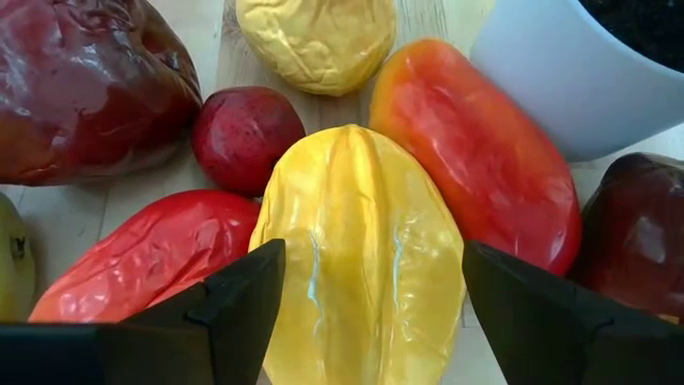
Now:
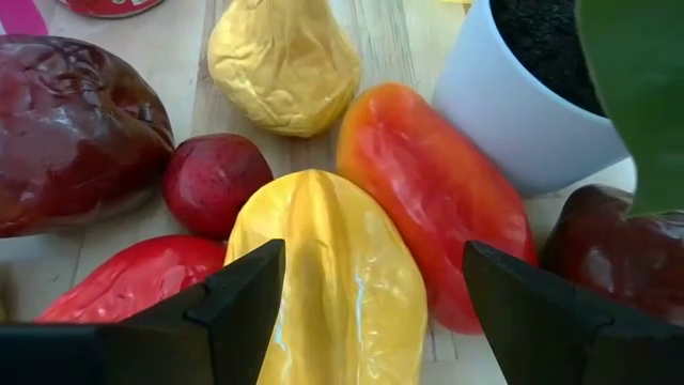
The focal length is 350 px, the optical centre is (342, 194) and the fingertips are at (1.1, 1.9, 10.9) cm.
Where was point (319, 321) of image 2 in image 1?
[356, 279]
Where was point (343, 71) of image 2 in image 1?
[381, 23]
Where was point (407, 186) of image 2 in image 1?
[449, 145]
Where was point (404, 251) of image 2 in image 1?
[445, 214]
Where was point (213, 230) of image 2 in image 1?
[246, 185]
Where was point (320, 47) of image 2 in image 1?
out of view
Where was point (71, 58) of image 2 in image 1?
out of view
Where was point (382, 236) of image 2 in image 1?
[422, 197]
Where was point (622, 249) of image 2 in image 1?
[676, 216]
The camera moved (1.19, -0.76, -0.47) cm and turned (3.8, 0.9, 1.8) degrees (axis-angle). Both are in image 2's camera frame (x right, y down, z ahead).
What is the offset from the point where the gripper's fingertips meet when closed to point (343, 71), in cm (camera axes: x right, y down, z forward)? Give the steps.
Same point in image 1: (381, 23)
Lens distortion: small
Without the rotation = (381, 23) rotated by (-3.8, -0.9, -1.8) degrees = (370, 50)
Disparity in x = 370 − 343 = 27 px
Pixels from centre = 370 − 342 = 28 px
Depth = (focal length × move right − pixels from centre × move ahead) / disparity = (350 × 1.19 − 28 × (-0.47)) / 27 = (416.5 − (-13.16)) / 27 = 429.66 / 27 = 15.9 cm
Right of the camera = (x − centre x) × depth / focal length = (343 − 342) × 15.9 / 350 = 0.0 cm
Down from the camera = (y − centre y) × depth / focal length = (71 − 194) × 15.9 / 350 = -5.6 cm
From the fingertips = (right, down, depth) − fingertips = (0.0, -5.6, 15.9) − (1.1, 1.9, 10.9) = (-1.1, -7.5, 5.0) cm
Between the fingers? no
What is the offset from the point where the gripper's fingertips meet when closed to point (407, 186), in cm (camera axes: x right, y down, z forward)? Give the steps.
Same point in image 1: (449, 145)
Lens distortion: small
Without the rotation = (449, 145) rotated by (-3.8, -0.9, -1.8) degrees = (441, 165)
Disparity in x = 441 − 407 = 34 px
Pixels from centre = 441 − 342 = 99 px
Depth = (focal length × move right − pixels from centre × move ahead) / disparity = (350 × 1.19 − 99 × (-0.47)) / 34 = (416.5 − (-46.53)) / 34 = 463.03 / 34 = 13.6 cm
Right of the camera = (x − centre x) × depth / focal length = (407 − 342) × 13.6 / 350 = 2.5 cm
Down from the camera = (y − centre y) × depth / focal length = (186 − 194) × 13.6 / 350 = -0.3 cm
From the fingertips = (right, down, depth) − fingertips = (2.5, -0.3, 13.6) − (1.1, 1.9, 10.9) = (1.4, -2.2, 2.7) cm
Between the fingers? no
